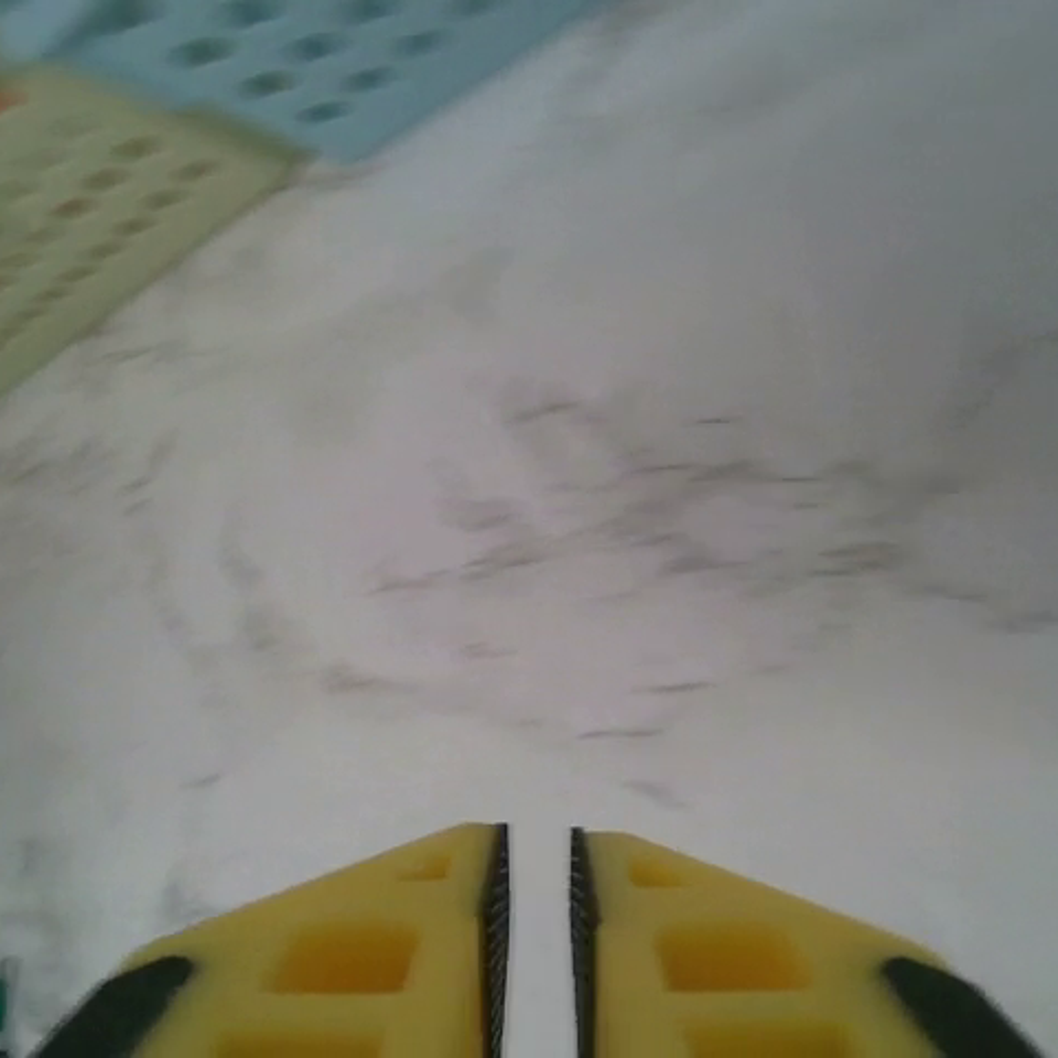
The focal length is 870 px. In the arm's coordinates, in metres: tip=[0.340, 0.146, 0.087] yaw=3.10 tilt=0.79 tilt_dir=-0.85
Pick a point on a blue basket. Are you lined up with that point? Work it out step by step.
Blue basket: at (338, 78)
Spot straight below the gripper: (780, 766)
Offset right in the picture ≈ -0.077 m
Offset up in the picture ≈ 0.137 m
Picture right, in the arm's axes = (cos(yaw), sin(yaw)) = (cos(3.10), sin(3.10)) = (-0.999, 0.042)
Picture up, in the arm's axes = (-sin(yaw), cos(yaw)) = (-0.042, -0.999)
Move = offset right × picture right + offset up × picture up = -0.077 × (-0.999, 0.042) + 0.137 × (-0.042, -0.999) = (0.071, -0.140) m
Target = tip + move = (0.340, 0.146) + (0.071, -0.140) = (0.411, 0.006) m
Distance to move = √(0.071² + (-0.140)²) = 0.157 m
Lined up (within 0.02 m)? 0.157 ≥ 0.02, so no
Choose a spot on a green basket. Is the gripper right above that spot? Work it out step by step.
Green basket: at (73, 192)
Spot straight below the gripper: (780, 766)
Offset right in the picture ≈ -0.149 m
Offset up in the picture ≈ 0.126 m
Picture right, in the arm's axes = (cos(yaw), sin(yaw)) = (cos(3.10), sin(3.10)) = (-0.999, 0.042)
Picture up, in the arm's axes = (-sin(yaw), cos(yaw)) = (-0.042, -0.999)
Move = offset right × picture right + offset up × picture up = -0.149 × (-0.999, 0.042) + 0.126 × (-0.042, -0.999) = (0.144, -0.132) m
Target = tip + move = (0.340, 0.146) + (0.144, -0.132) = (0.484, 0.014) m
Distance to move = √(0.144² + (-0.132)²) = 0.195 m
Lined up (within 0.02 m)? 0.195 ≥ 0.02, so no
